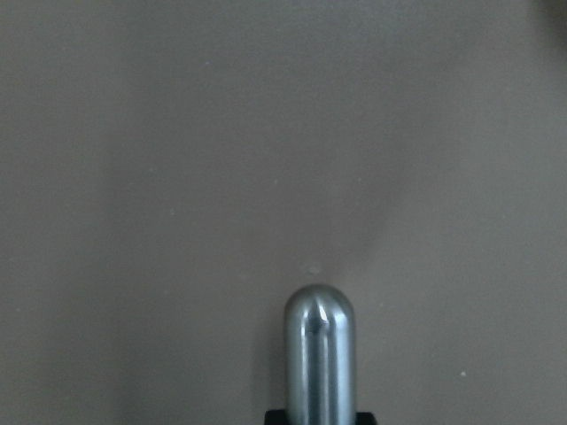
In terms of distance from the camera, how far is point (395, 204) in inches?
8.13

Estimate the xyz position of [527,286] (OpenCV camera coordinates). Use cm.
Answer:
(12.6, 3.9, 21.3)

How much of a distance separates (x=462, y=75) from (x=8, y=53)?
0.717 feet

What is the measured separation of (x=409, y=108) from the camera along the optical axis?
200 millimetres

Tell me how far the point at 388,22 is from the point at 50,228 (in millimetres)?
195

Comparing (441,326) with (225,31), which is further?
(441,326)

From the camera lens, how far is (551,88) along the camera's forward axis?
199 millimetres

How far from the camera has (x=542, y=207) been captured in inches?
8.16

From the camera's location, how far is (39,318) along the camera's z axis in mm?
215

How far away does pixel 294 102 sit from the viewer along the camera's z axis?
0.199 meters

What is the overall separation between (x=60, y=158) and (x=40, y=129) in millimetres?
17

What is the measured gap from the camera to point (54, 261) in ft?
0.690

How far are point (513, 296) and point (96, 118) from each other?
0.230 metres

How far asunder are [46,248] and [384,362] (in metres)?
0.186

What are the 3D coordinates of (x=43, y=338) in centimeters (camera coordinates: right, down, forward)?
(-12.8, 6.8, 21.7)

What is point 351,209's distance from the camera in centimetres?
20.7

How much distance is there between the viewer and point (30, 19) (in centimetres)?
19.3

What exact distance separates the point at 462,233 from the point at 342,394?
102 mm

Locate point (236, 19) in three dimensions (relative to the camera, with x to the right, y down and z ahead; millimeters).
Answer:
(-22, -91, 194)

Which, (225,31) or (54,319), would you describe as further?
(54,319)
